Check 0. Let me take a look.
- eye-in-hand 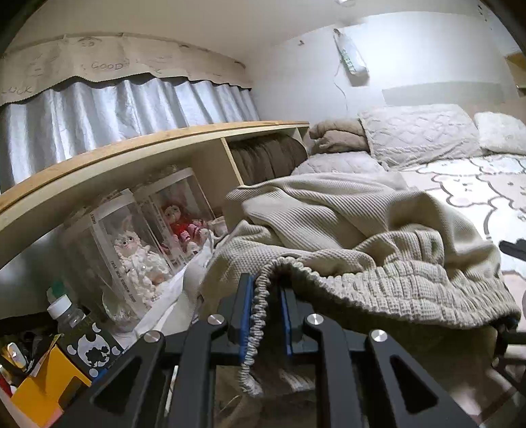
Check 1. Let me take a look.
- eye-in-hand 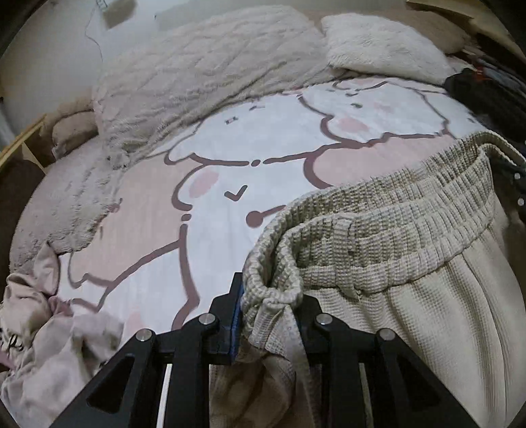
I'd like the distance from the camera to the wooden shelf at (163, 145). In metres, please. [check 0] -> Approx. 0.314 metres
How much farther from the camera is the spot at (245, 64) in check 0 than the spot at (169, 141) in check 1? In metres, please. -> 0.854 metres
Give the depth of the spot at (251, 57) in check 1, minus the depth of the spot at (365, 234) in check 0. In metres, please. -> 0.243 metres
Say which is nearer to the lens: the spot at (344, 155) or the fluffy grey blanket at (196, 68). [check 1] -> The spot at (344, 155)
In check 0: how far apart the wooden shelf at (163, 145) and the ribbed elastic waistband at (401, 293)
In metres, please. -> Approx. 0.368 metres
